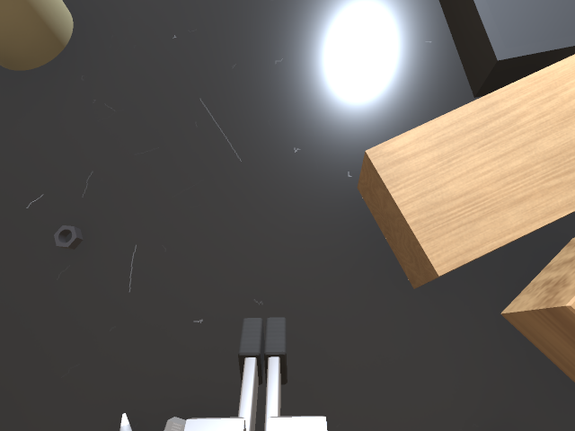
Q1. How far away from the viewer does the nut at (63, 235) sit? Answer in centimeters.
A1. 17.6

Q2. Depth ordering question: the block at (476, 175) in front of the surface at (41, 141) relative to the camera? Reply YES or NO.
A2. YES

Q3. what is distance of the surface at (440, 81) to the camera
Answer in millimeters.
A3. 184

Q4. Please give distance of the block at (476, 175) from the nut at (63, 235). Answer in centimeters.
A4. 17.3

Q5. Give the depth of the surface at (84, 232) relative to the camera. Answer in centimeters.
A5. 17.8

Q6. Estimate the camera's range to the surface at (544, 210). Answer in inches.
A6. 4.9

